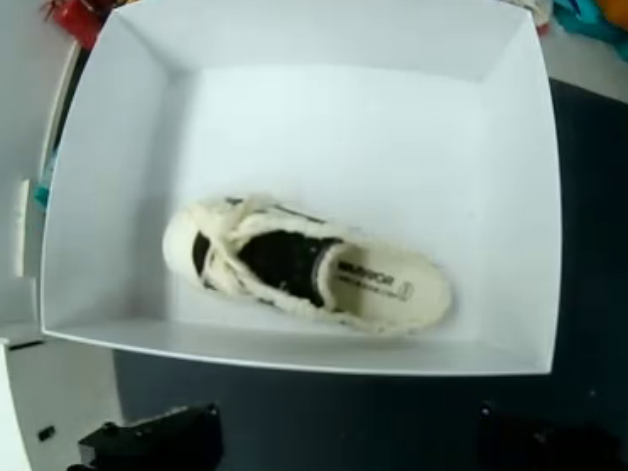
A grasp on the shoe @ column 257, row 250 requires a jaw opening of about 7.9 centimetres.
